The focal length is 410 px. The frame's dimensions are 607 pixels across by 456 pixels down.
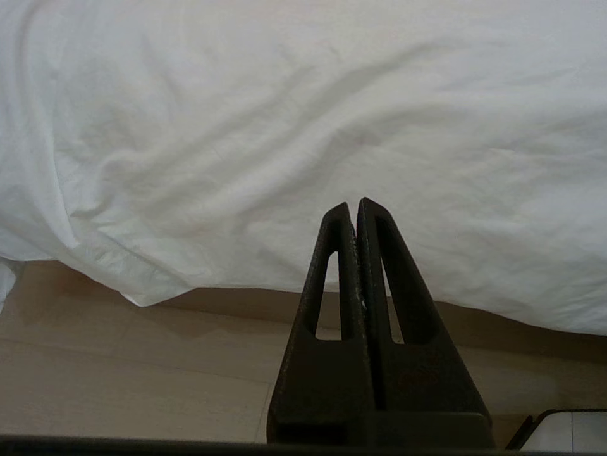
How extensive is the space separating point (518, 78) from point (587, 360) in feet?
2.076

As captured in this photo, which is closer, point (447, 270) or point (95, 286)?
point (447, 270)

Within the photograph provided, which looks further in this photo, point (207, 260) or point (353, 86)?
point (207, 260)

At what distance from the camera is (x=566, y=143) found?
0.340 m

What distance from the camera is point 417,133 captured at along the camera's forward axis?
0.364 metres

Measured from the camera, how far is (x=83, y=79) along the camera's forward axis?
0.441 m

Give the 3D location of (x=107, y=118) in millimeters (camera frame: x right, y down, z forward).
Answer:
(-202, -113, 438)

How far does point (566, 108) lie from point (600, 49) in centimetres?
5.7

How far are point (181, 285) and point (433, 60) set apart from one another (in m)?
0.365

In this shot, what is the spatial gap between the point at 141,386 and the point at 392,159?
2.198 feet

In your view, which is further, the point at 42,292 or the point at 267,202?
the point at 42,292

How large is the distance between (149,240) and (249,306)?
1.248ft

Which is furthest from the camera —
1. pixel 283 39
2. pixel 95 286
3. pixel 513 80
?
pixel 95 286

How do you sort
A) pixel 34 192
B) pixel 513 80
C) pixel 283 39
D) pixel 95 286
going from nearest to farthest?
pixel 513 80, pixel 283 39, pixel 34 192, pixel 95 286

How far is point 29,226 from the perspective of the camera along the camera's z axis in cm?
49.1

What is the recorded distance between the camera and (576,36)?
0.339m

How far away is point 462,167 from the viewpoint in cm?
36.0

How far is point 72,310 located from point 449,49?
2.990 ft

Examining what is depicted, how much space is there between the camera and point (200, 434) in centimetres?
72.3

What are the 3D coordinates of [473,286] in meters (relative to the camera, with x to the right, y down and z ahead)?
(0.168, 0.058, 0.404)

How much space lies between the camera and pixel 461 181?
36.3 centimetres

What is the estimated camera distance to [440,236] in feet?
1.256

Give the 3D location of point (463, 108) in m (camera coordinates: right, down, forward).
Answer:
(0.136, -0.101, 0.350)
